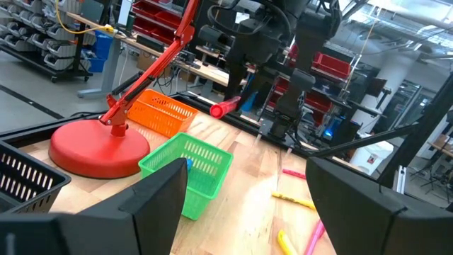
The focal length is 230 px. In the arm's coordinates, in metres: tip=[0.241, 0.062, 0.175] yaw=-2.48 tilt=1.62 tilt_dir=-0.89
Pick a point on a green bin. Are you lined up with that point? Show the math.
Green bin: at (211, 159)
Spot straight below the gripper: below the picture
Offset right in the picture ≈ 0.008 m
Offset up in the picture ≈ 0.303 m
Picture right, in the arm's axes = (cos(yaw), sin(yaw)) = (cos(-2.48), sin(-2.48)) = (-0.789, -0.614)
Picture up, in the arm's axes = (-sin(yaw), cos(yaw)) = (0.614, -0.789)
Move = offset right × picture right + offset up × picture up = 0.008 × (-0.789, -0.614) + 0.303 × (0.614, -0.789) = (0.180, -0.244) m
Target = tip + move = (0.241, 0.062) + (0.180, -0.244) = (0.421, -0.182) m
Distance to move = √(0.180² + (-0.244)²) = 0.303 m
Lined up (within 0.02 m)? 0.303 ≥ 0.02, so no
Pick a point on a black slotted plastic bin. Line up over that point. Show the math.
Black slotted plastic bin: at (32, 181)
Spot straight below the gripper: below the picture
Offset right in the picture ≈ -0.181 m
Offset up in the picture ≈ 0.121 m
Picture right, in the arm's axes = (cos(yaw), sin(yaw)) = (cos(-2.48), sin(-2.48)) = (-0.789, -0.614)
Picture up, in the arm's axes = (-sin(yaw), cos(yaw)) = (0.614, -0.789)
Move = offset right × picture right + offset up × picture up = -0.181 × (-0.789, -0.614) + 0.121 × (0.614, -0.789) = (0.217, 0.016) m
Target = tip + move = (0.241, 0.062) + (0.217, 0.016) = (0.458, 0.078) m
Distance to move = √(0.217² + 0.016²) = 0.218 m
Lined up to begin with (within 0.02 m)? 0.218 ≥ 0.02, so no
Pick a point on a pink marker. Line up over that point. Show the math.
Pink marker: at (318, 231)
Spot straight below the gripper: below the picture
Offset right in the picture ≈ 0.231 m
Offset up in the picture ≈ 0.238 m
Picture right, in the arm's axes = (cos(yaw), sin(yaw)) = (cos(-2.48), sin(-2.48)) = (-0.789, -0.614)
Picture up, in the arm's axes = (-sin(yaw), cos(yaw)) = (0.614, -0.789)
Move = offset right × picture right + offset up × picture up = 0.231 × (-0.789, -0.614) + 0.238 × (0.614, -0.789) = (-0.036, -0.330) m
Target = tip + move = (0.241, 0.062) + (-0.036, -0.330) = (0.205, -0.268) m
Distance to move = √((-0.036)² + (-0.330)²) = 0.332 m
Lined up to begin with (within 0.02 m)? 0.332 ≥ 0.02, so no
